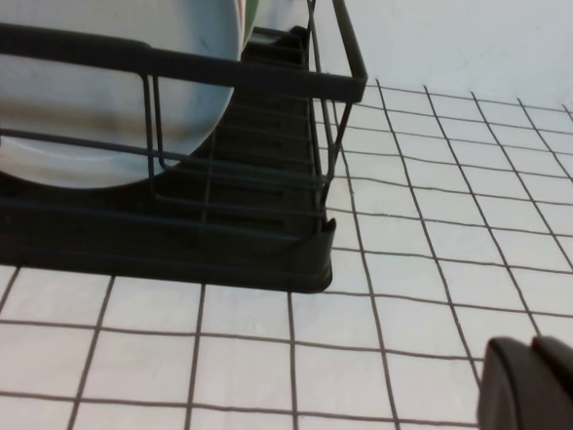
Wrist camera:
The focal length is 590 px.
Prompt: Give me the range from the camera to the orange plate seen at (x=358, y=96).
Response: No orange plate visible

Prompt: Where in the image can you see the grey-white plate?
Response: (x=90, y=83)

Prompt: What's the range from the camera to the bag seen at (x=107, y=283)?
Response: Bag not visible

